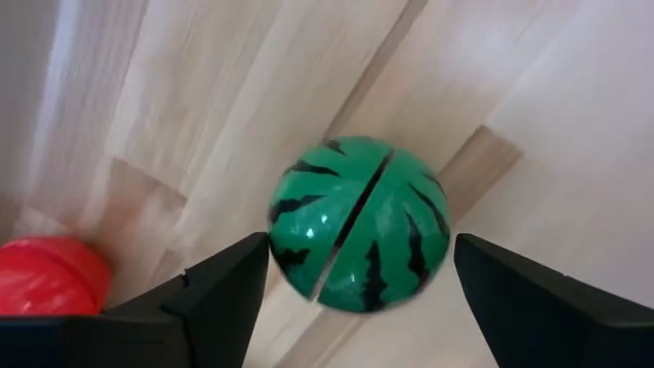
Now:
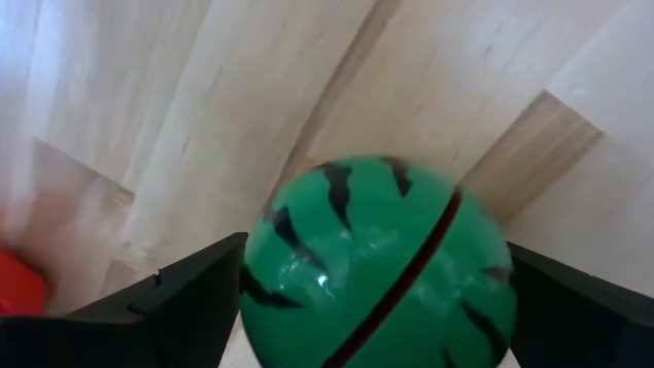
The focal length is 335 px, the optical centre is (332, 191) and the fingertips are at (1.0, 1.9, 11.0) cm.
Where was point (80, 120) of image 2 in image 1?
[151, 142]
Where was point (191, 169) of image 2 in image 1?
[233, 178]
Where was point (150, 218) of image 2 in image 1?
[199, 215]
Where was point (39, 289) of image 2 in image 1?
[105, 274]
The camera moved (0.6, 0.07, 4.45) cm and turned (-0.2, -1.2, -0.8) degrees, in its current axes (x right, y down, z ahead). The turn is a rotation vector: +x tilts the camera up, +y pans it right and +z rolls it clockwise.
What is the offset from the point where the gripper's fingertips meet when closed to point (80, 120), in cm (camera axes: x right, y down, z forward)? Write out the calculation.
In image 1: (151, 142)
Lens distortion: small
Corrected for the turn = (151, 142) rotated by (0.2, 1.2, 0.8) degrees = (161, 139)
Disparity in x = 161 − 80 = 81 px
Pixels from centre = 161 − 332 = -171 px
Depth = (focal length × move right − pixels from centre × move ahead) ÷ disparity = (335 × 0.6 − (-171) × 4.45) ÷ 81 = (201 − (-760.95)) ÷ 81 = 961.95 ÷ 81 = 11.9 cm
Right of the camera ≈ -9.1 cm
Down from the camera ≈ -2.6 cm
Offset = (right, down, depth) − fingertips = (-9.1, -2.6, 11.9) − (1.0, 1.9, 11.0) = (-10.1, -4.5, 0.9) cm
If I closed now, would that point be between the fingertips? no
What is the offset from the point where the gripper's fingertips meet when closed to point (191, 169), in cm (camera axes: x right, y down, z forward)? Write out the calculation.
In image 1: (233, 178)
Lens distortion: small
Corrected for the turn = (233, 178) rotated by (0.2, 1.2, 0.8) degrees = (241, 176)
Disparity in x = 241 − 191 = 50 px
Pixels from centre = 241 − 332 = -91 px
Depth = (focal length × move right − pixels from centre × move ahead) ÷ disparity = (335 × 0.6 − (-91) × 4.45) ÷ 50 = (201 − (-404.95)) ÷ 50 = 605.95 ÷ 50 = 12.1 cm
Right of the camera = (x − centre x) × depth ÷ focal length = (191 − 332) × 12.1 ÷ 335 = -5.1 cm
Down from the camera = (y − centre y) × depth ÷ focal length = (169 − 191) × 12.1 ÷ 335 = -0.8 cm
Offset = (right, down, depth) − fingertips = (-5.1, -0.8, 12.1) − (1.0, 1.9, 11.0) = (-6.1, -2.7, 1.1) cm
If I closed now, would that point be between the fingertips? no
